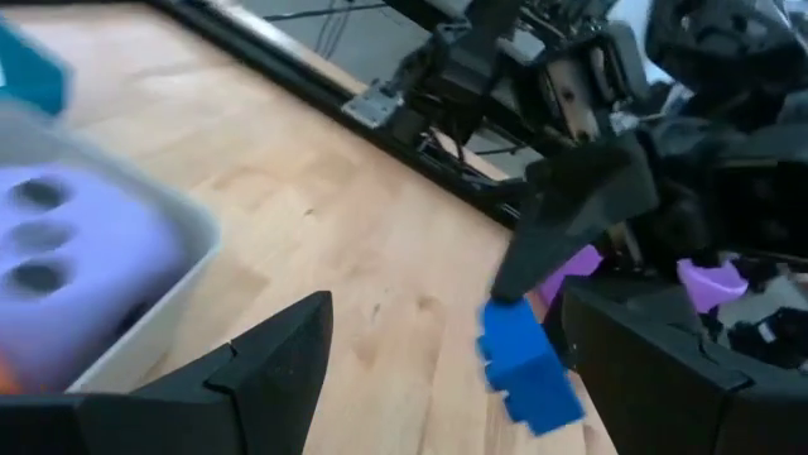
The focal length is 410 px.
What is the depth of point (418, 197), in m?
0.49
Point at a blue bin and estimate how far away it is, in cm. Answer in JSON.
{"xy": [34, 75], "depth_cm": 24.7}
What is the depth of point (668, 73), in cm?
23.8
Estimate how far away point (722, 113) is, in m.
0.21
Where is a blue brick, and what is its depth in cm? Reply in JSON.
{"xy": [525, 373], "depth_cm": 11.7}
